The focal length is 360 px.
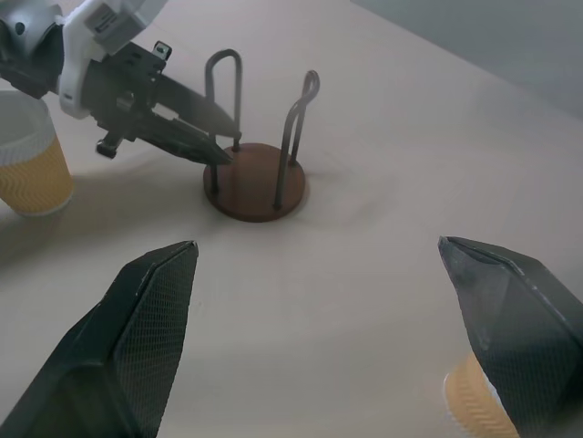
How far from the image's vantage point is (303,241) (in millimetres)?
341

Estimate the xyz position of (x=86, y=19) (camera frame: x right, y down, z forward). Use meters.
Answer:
(-0.120, -0.119, 0.213)

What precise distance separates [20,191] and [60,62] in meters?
0.118

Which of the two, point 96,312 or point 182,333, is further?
point 182,333

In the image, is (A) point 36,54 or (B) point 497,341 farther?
(A) point 36,54

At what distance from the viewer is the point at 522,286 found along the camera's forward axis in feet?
0.225

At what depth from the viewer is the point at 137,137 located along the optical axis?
0.281 m

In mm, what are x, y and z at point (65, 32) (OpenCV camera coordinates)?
(-138, -116, 221)

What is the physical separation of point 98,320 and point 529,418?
3.22 inches

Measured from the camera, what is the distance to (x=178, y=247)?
0.090 meters

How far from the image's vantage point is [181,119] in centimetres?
28.7

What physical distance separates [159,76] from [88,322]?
24.7cm

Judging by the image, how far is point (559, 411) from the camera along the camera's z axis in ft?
0.202

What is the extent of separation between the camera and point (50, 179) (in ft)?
0.995

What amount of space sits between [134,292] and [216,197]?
0.281m

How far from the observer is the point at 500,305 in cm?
7.5

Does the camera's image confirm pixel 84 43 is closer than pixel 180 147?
Yes

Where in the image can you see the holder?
(256, 182)
